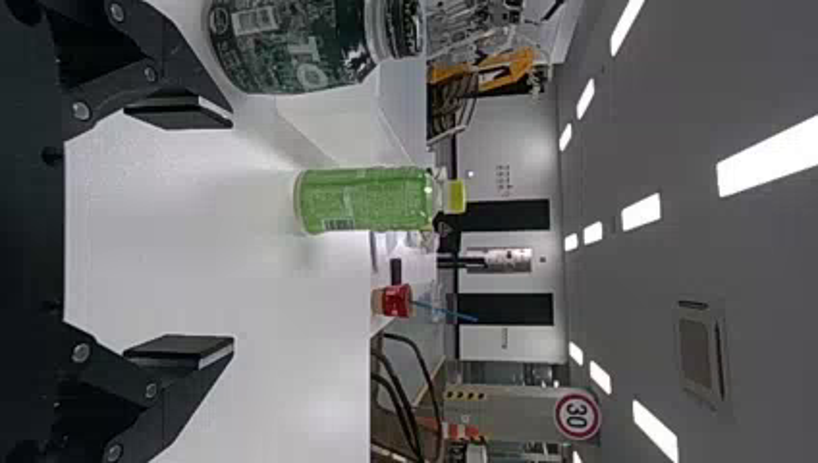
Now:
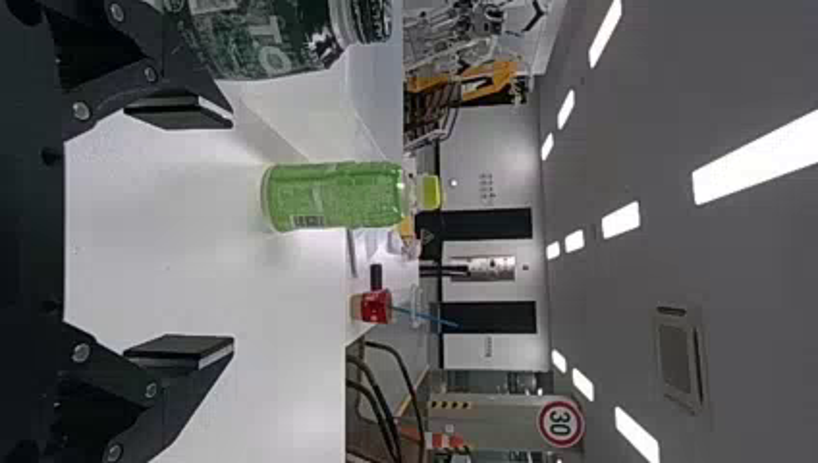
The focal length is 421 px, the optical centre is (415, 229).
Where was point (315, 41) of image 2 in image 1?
[351, 58]
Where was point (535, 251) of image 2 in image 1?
[552, 243]
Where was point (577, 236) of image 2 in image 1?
[595, 228]
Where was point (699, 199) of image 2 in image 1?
[723, 191]
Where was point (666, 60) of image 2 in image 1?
[691, 48]
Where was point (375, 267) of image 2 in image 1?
[394, 261]
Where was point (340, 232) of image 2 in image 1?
[367, 232]
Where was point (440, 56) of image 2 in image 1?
[458, 47]
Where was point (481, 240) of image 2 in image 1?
[497, 231]
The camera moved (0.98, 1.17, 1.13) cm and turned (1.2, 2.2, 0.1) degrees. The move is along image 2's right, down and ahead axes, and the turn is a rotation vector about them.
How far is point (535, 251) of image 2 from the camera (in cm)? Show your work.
Same point in image 1: (552, 243)
Lens distortion: small
With the camera's turn undone = (552, 243) rotated by (-1.2, -2.2, -0.1) degrees = (534, 251)
Disparity in x = 534 - 535 = -1 px, too small to triangulate
Depth ≈ 1005.1 cm
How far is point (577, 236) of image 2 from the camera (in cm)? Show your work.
Same point in image 1: (595, 228)
Lens distortion: small
With the camera's turn undone = (595, 228) rotated by (-1.2, -2.2, -0.1) degrees = (576, 236)
Disparity in x = 576 - 577 = -1 px, too small to triangulate
Depth ≈ 703.7 cm
